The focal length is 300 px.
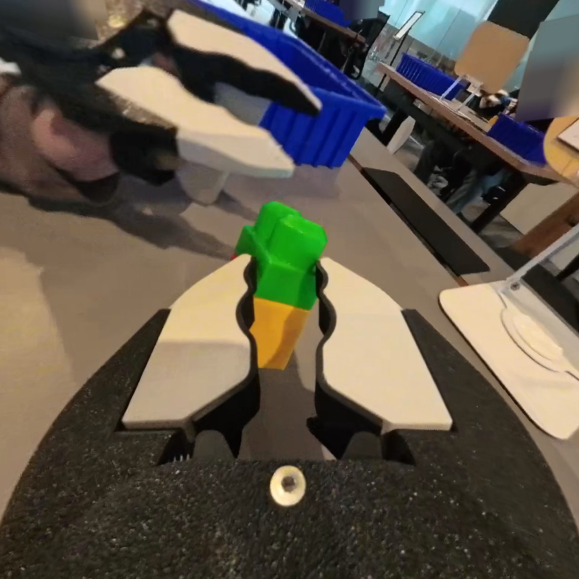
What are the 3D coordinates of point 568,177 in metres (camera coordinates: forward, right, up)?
(0.298, 0.283, 0.114)

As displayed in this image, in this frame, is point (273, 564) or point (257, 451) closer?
point (273, 564)

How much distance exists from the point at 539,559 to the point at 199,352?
0.073 meters

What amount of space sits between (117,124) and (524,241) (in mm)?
2620

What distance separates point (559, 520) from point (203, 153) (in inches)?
6.23

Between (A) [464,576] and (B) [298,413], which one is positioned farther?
(B) [298,413]

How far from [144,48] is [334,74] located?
42.0 cm

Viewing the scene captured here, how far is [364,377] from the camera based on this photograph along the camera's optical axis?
0.072 m

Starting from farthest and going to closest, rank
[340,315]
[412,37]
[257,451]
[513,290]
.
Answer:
[412,37], [513,290], [257,451], [340,315]

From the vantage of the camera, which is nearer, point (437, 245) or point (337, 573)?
point (337, 573)

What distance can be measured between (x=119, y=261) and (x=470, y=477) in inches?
9.05

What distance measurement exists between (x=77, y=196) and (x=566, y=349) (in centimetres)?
53.9

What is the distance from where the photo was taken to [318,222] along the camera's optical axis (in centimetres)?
35.1

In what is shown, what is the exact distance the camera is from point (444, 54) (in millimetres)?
3713

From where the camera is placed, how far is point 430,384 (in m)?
0.070

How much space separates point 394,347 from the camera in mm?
80

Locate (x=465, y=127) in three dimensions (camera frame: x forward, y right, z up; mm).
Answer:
(1489, 893, 823)

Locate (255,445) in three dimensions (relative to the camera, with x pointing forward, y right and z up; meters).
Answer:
(0.172, -0.019, -0.089)

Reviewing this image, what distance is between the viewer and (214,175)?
15.9 cm

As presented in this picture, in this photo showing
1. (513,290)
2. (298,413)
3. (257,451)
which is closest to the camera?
(257,451)

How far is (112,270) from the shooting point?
0.206 metres

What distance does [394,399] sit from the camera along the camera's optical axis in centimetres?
6.7

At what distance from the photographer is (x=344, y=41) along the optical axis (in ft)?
9.357
